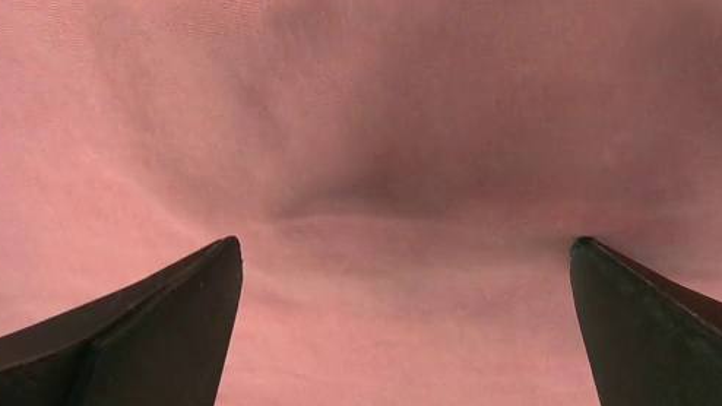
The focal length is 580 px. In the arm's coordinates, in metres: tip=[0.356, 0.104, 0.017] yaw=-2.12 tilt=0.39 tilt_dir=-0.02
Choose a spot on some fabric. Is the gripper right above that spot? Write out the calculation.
Fabric: at (407, 57)
Where the gripper would land: (412, 233)
Error right in the picture ≈ -0.001 m
Error up in the picture ≈ 0.050 m
Picture right, in the arm's axes = (cos(yaw), sin(yaw)) = (cos(-2.12), sin(-2.12)) = (-0.522, -0.853)
Picture up, in the arm's axes = (-sin(yaw), cos(yaw)) = (0.853, -0.522)
Move = error right · picture right + error up · picture up = -0.001 · (-0.522, -0.853) + 0.050 · (0.853, -0.522) = (0.043, -0.025) m
Goal = tip + move = (0.356, 0.104) + (0.043, -0.025) = (0.399, 0.079) m
Distance to move = √(0.043² + (-0.025)²) = 0.050 m
Lined up (within 0.02 m)? 0.050 ≥ 0.02, so no
